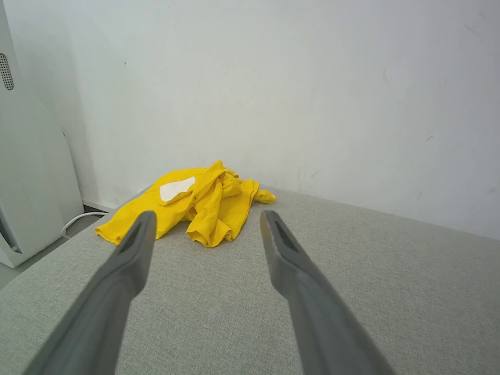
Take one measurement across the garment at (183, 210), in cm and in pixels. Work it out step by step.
True span ~ 28.2 cm
Endpoints: (95, 230), (269, 192)
Span in pixels = sqrt((269 - 95)**2 + (230 - 192)**2) = 178 px
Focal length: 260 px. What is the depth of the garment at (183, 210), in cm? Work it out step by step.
Depth = focal length * true span / span in pixels = 260 * 28.2 / 178 = 41.2 cm
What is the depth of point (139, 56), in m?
0.70
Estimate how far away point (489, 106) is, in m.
0.45
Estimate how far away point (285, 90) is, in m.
0.59
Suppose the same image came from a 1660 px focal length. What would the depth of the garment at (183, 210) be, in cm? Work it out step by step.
Depth = focal length * true span / span in pixels = 1660 * 28.2 / 178 = 263.0 cm
